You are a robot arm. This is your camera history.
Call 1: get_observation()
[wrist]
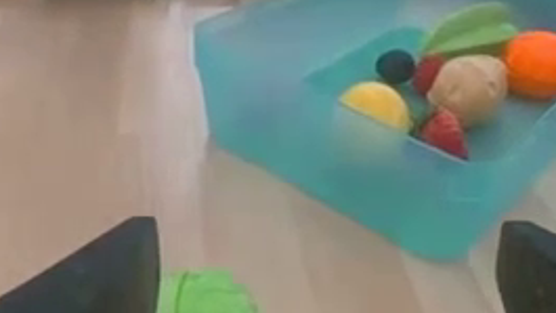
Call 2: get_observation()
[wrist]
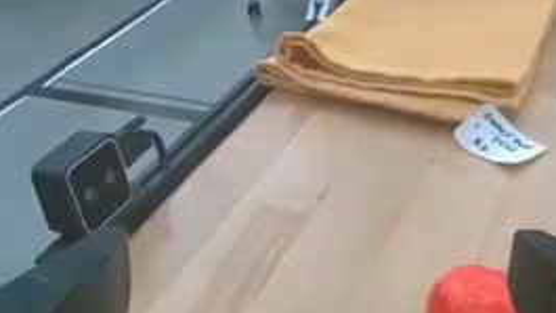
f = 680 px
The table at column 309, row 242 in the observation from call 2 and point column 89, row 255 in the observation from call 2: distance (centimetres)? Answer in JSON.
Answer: {"answer_cm": 28.8}
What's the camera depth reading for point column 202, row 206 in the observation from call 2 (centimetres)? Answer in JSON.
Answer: {"answer_cm": 41.1}
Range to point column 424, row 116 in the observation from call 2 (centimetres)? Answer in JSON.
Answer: {"answer_cm": 46.6}
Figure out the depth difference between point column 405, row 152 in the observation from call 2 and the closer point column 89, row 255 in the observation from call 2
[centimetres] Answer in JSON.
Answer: {"answer_cm": 34.7}
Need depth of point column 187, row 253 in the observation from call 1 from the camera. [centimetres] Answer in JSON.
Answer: {"answer_cm": 33.2}
